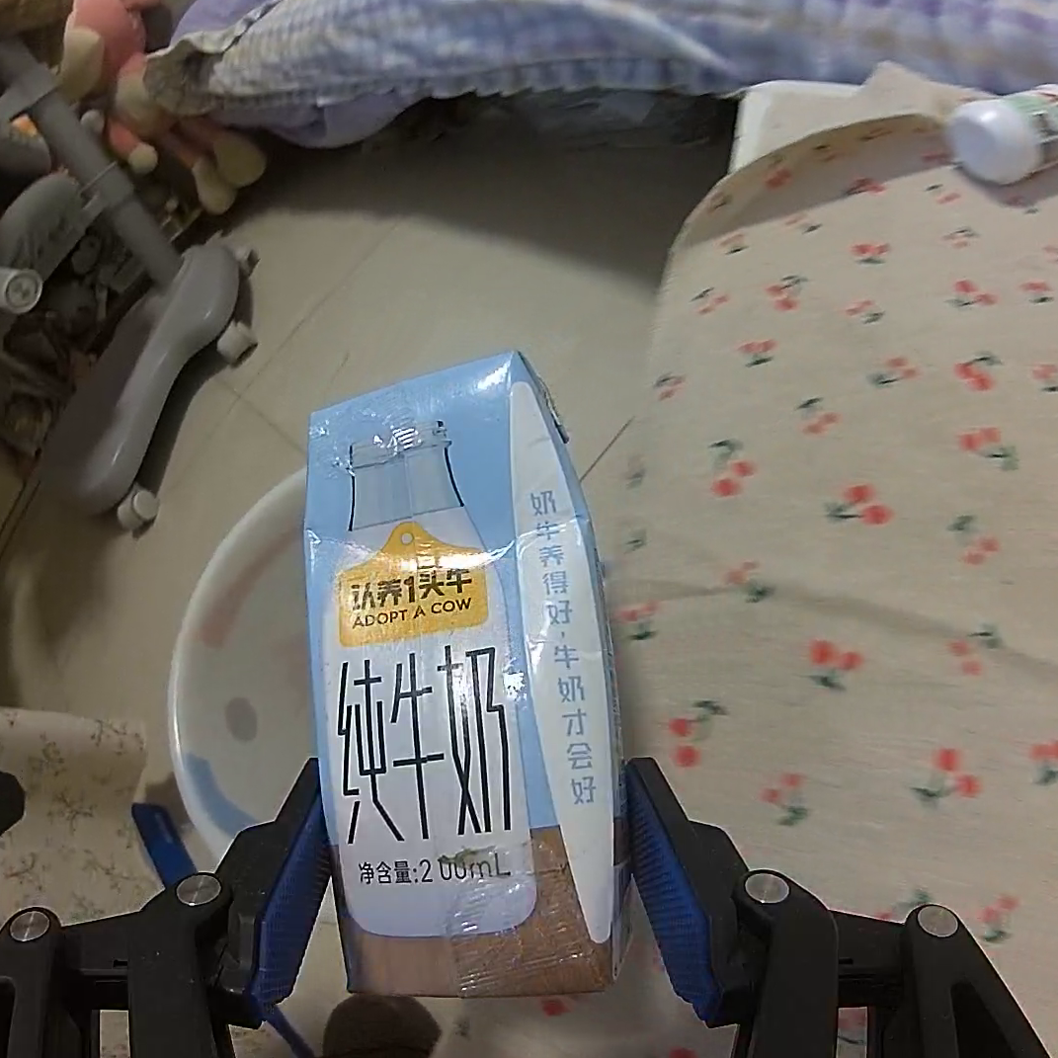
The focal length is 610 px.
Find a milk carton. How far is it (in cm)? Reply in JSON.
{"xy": [449, 693], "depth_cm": 10.1}
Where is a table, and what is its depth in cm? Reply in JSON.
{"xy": [923, 514], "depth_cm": 13.1}
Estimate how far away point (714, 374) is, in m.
0.179
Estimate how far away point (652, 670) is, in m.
0.161
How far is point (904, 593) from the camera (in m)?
0.129
